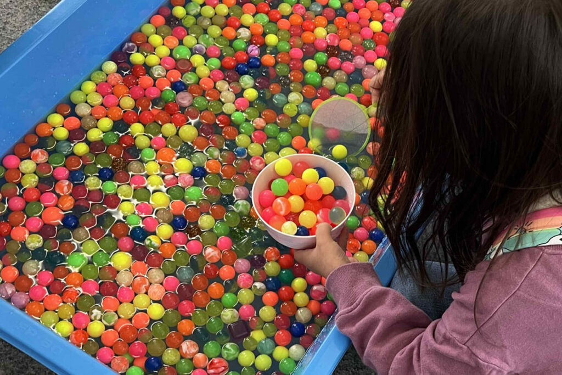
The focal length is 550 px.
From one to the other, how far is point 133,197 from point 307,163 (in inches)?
11.6

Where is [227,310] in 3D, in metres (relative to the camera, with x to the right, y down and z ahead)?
(-0.08, 0.19, 0.85)

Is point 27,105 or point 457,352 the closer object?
point 457,352

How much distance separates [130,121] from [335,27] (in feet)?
1.47

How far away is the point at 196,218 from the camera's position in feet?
3.00

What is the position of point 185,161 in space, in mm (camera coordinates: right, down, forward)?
(-162, -45, 944)

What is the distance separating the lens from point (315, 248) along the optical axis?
0.79m

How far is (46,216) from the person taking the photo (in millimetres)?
887

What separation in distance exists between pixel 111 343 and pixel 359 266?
1.26 ft

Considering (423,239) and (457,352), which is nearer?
(457,352)

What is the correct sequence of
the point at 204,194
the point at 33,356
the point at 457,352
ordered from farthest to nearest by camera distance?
the point at 204,194, the point at 33,356, the point at 457,352

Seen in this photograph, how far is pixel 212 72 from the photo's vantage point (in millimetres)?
1032

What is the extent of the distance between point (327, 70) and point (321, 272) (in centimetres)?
44

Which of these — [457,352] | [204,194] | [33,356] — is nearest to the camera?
[457,352]

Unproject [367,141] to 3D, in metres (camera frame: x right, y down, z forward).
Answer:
(0.15, -0.08, 0.99)

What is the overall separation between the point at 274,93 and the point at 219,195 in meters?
0.23

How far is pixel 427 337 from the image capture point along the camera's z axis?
0.61 meters

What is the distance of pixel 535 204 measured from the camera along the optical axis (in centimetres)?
53

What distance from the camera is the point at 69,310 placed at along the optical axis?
83cm

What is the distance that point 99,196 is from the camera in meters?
0.92

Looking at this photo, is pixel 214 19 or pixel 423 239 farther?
pixel 214 19

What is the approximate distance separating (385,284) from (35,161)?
2.01ft

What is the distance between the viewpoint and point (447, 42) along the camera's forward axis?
1.51 feet
